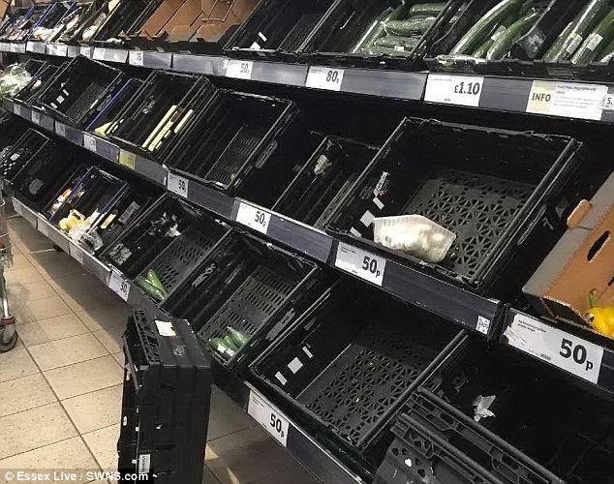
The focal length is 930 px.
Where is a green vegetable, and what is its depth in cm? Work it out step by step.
Location: (511, 36)
Edge pixels: (487, 59), (537, 13)
Size in the image = sqrt((537 - 487)^2 + (59 - 13)^2) = 68 px
True size: about 14.8 cm
Distance = focal length * true size / size in the image = 930 * 14.8 / 68 = 202.4 cm
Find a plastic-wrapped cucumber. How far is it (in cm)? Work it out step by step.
Location: (409, 26)
Edge pixels: (384, 29), (434, 22)
Size in the image = sqrt((434 - 384)^2 + (29 - 22)^2) = 50 px
True size: about 12.6 cm
Distance = focal length * true size / size in the image = 930 * 12.6 / 50 = 234.4 cm
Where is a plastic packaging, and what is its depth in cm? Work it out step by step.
Location: (414, 236)
Edge pixels: (373, 226), (451, 245)
Size in the image = sqrt((451 - 373)^2 + (245 - 226)^2) = 80 px
True size: about 17.3 cm
Distance = focal length * true size / size in the image = 930 * 17.3 / 80 = 201.1 cm
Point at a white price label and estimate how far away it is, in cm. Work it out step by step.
Location: (556, 347)
Edge pixels: (507, 326), (600, 368)
Size in the image = sqrt((600 - 507)^2 + (368 - 326)^2) = 102 px
True size: about 18.5 cm
Distance = focal length * true size / size in the image = 930 * 18.5 / 102 = 168.7 cm
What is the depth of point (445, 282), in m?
1.874
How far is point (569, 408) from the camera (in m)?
2.071
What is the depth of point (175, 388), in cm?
208.8
